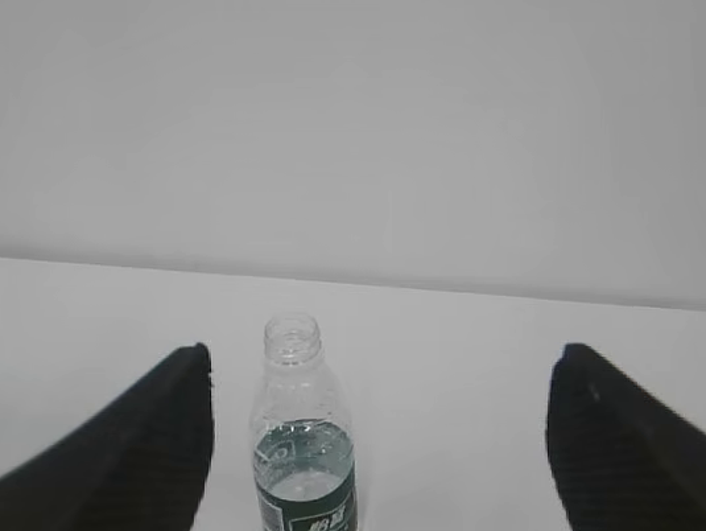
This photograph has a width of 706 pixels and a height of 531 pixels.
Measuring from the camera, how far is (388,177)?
0.62 metres

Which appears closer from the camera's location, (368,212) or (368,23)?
(368,23)

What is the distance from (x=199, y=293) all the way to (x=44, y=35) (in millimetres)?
279

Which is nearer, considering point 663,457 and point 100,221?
point 663,457

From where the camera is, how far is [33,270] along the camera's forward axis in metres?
0.72

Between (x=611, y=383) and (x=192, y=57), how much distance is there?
1.832 feet

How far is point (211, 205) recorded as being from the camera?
67.5 centimetres

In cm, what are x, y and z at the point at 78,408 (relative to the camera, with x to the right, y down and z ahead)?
(-21.9, 11.4, 54.0)

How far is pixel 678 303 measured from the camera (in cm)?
64.4

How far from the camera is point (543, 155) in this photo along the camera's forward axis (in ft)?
1.90

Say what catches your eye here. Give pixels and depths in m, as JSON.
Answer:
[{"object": "bottle", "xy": [304, 447], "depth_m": 0.356}]

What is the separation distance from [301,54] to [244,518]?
0.37m

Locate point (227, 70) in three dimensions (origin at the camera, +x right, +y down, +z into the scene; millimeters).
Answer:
(-113, -176, 586)

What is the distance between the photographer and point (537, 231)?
62.6cm

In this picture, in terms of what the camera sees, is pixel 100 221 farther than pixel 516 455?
Yes

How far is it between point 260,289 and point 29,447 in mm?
247

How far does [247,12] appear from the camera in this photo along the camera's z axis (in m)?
0.55

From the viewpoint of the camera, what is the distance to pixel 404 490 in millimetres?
462
